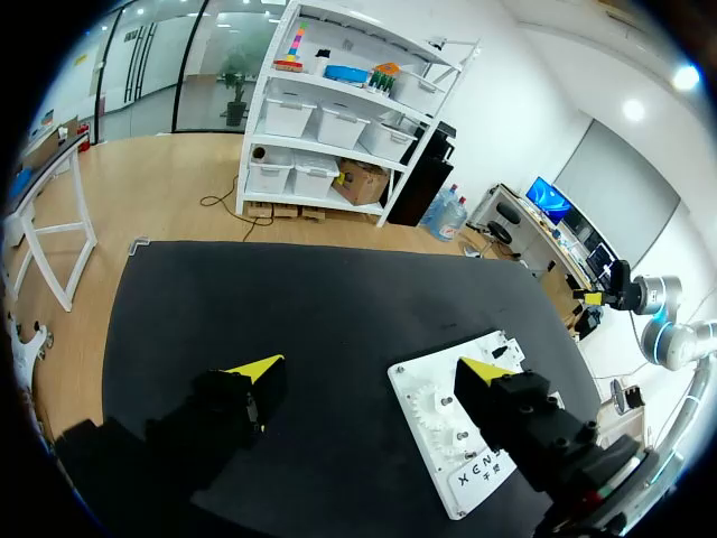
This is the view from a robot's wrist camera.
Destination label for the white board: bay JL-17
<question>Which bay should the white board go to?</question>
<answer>JL-17</answer>
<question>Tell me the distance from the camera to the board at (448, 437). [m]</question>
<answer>0.22m.</answer>
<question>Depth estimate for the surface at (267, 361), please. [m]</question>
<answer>0.09m.</answer>
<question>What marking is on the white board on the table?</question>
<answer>Black printed lettering</answer>
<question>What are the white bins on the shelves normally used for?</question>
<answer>Storing things</answer>
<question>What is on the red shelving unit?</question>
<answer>The shelving unit is white; it holds bins and boxes.</answer>
